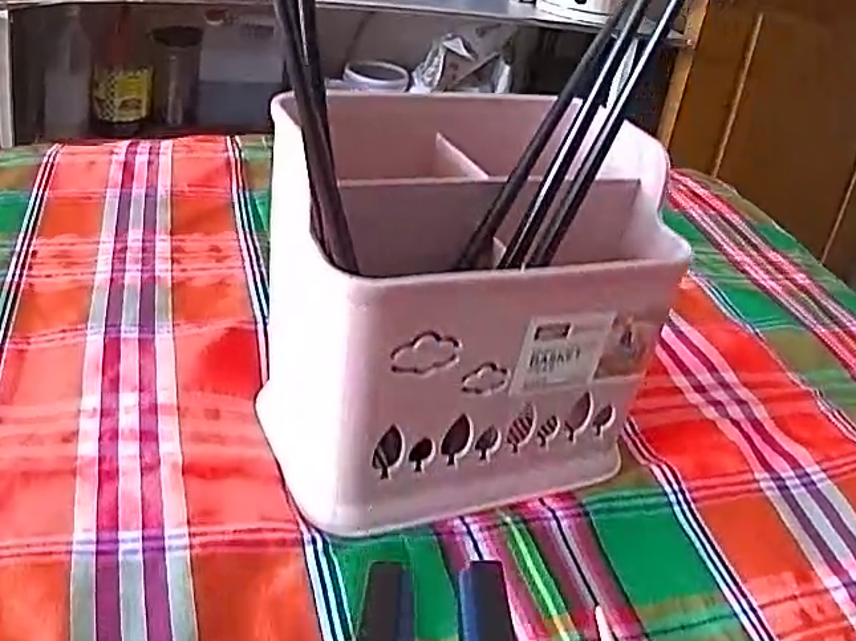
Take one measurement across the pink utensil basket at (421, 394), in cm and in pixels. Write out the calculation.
True size ≈ 17.1 cm
Edge pixels: (466, 511), (483, 96)
Size in the image = √((483 − 466)² + (511 − 96)²) = 415 px
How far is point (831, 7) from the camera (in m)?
1.390
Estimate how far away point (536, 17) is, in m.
1.179
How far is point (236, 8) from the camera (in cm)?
132.6
